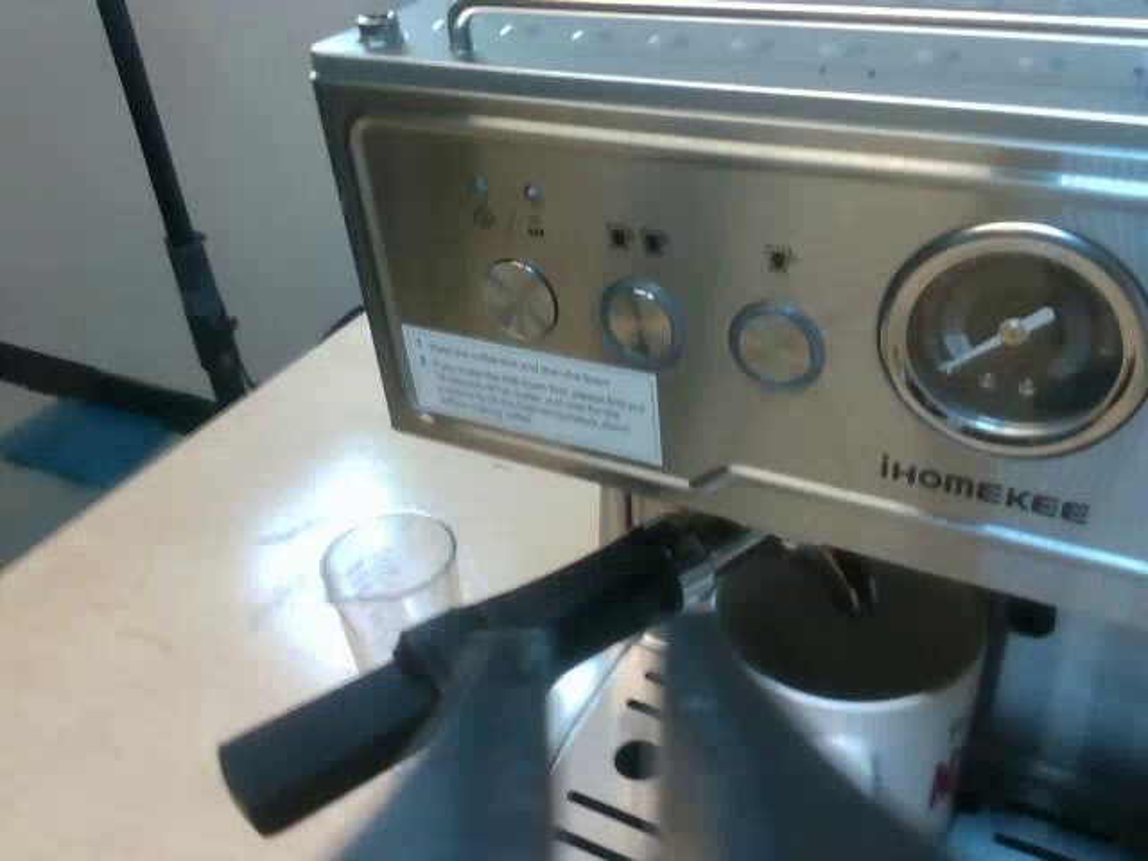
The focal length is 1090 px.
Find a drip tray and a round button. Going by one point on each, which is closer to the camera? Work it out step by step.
Drip tray: pixel (603, 779), depth ≈ 40.0 cm
Round button: pixel (515, 291), depth ≈ 24.6 cm
Comparison: 24.6 < 40.0
Closer to the camera: round button
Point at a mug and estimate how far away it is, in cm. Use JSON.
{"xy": [867, 653], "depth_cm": 31.9}
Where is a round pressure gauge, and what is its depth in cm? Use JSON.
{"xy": [1014, 341], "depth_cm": 20.0}
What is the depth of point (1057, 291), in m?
0.191
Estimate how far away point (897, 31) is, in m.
0.198
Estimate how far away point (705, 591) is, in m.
0.292
